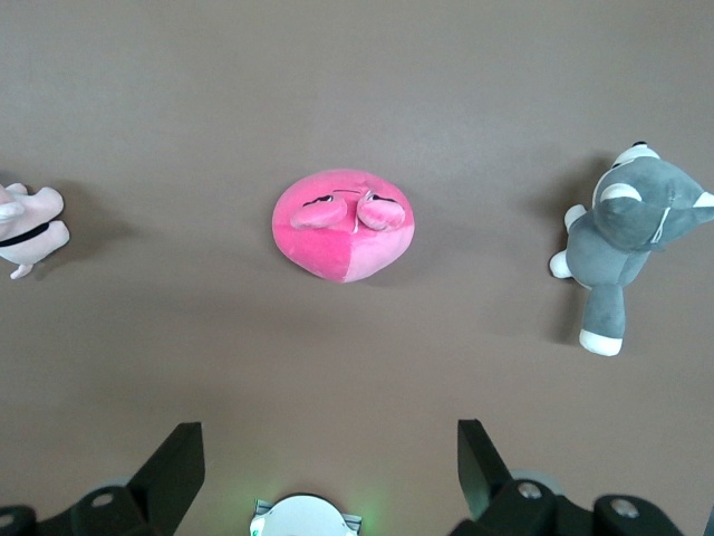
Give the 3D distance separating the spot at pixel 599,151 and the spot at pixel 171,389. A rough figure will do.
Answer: Estimated: 30 inches.
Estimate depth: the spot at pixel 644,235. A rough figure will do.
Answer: About 20 inches.
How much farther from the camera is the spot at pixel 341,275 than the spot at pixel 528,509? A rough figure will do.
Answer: 18 inches.
